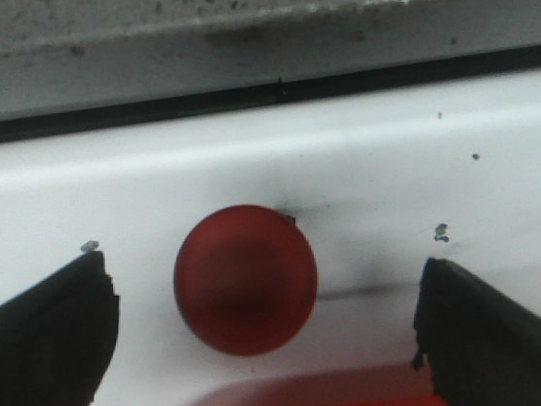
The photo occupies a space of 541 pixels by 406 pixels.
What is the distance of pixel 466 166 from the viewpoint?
0.666 ft

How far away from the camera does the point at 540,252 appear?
0.196 m

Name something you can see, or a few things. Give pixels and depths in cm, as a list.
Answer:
- red cap [247,278]: 12.8 cm

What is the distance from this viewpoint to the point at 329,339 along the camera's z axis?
192 mm

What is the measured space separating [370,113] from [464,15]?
8.3 centimetres

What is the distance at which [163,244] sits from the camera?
205mm

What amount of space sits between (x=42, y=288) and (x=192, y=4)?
0.074 m

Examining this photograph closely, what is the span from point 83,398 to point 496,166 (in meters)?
0.178

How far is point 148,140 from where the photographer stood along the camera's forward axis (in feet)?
0.695

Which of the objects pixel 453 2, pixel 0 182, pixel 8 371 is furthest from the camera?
pixel 0 182

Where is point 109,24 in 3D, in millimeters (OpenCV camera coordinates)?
(-40, -44, 117)

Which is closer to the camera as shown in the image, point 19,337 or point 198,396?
point 19,337

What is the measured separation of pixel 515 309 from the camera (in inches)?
3.23

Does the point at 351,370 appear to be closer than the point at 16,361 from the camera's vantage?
No

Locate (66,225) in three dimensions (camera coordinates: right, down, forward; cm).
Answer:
(-8.8, 1.0, 20.8)

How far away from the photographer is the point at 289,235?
0.131 meters

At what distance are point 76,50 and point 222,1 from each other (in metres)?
0.039

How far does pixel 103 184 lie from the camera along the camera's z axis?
21.0cm
